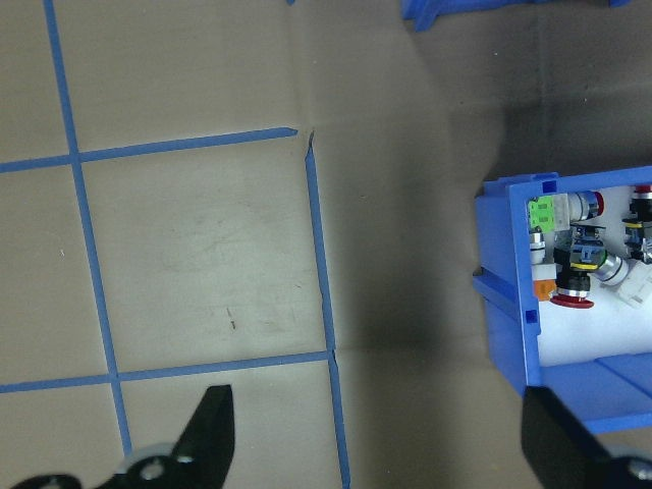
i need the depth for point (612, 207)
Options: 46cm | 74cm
46cm
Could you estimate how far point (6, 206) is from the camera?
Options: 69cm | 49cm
49cm
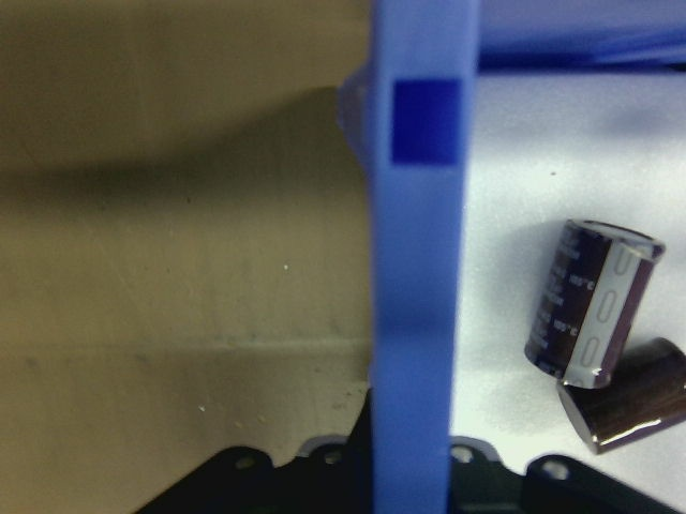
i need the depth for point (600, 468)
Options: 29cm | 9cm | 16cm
29cm
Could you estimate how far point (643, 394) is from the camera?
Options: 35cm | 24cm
24cm
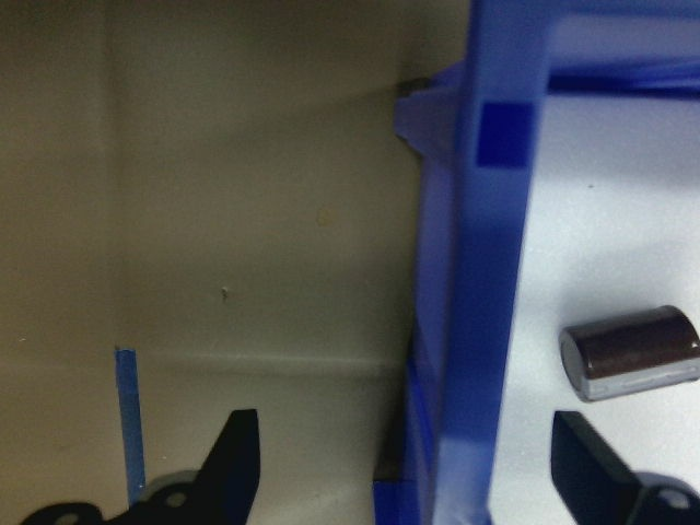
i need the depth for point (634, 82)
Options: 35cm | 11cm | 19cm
19cm
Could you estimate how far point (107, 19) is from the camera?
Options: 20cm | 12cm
20cm
